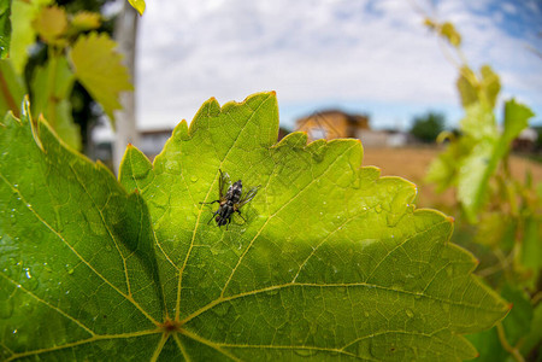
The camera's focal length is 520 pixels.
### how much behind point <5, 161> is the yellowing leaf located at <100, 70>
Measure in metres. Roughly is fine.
0.22 metres

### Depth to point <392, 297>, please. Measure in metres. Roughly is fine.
0.22 metres

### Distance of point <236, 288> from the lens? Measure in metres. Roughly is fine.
0.22 metres

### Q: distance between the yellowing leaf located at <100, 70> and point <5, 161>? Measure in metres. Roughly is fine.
0.24 metres

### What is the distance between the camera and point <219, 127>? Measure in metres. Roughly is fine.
0.22 metres

